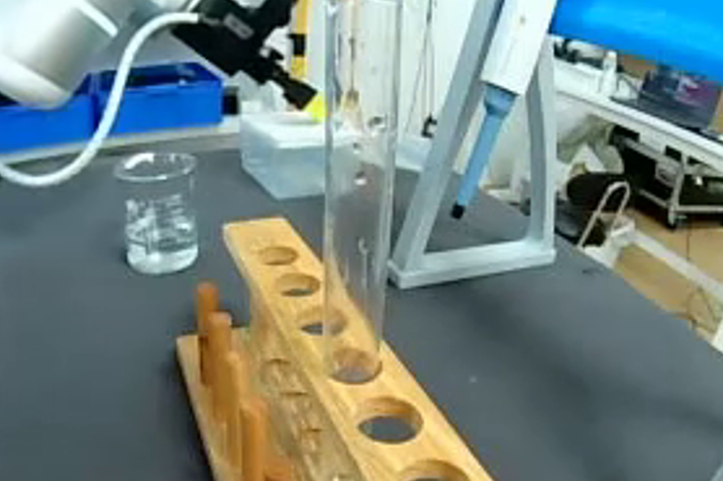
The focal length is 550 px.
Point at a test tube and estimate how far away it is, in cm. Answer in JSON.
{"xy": [362, 22], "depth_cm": 12.9}
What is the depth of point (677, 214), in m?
2.605
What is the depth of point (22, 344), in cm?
34.3
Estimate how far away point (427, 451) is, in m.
0.161
